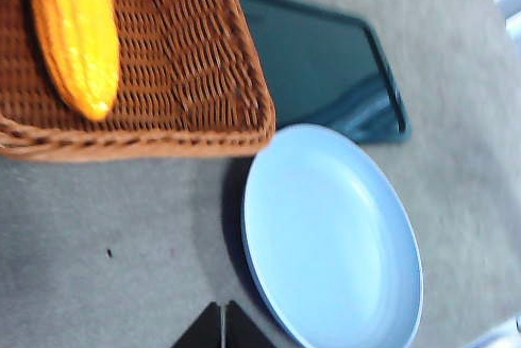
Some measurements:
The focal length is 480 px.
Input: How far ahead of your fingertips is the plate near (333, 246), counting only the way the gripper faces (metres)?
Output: 0.272 metres.
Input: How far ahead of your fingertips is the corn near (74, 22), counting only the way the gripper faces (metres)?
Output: 0.180 metres.
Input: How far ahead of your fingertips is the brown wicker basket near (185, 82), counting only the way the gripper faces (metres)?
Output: 0.255 metres.
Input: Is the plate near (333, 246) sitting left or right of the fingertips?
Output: Right, judging by the image.
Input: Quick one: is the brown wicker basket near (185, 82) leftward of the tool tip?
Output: yes
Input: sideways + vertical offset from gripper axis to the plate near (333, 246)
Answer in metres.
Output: It's 0.093 metres to the right and 0.114 metres down in the gripper's frame.
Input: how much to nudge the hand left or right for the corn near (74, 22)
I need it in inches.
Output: 3.3 inches to the left, roughly.
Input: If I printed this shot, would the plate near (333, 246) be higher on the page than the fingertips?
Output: Yes.
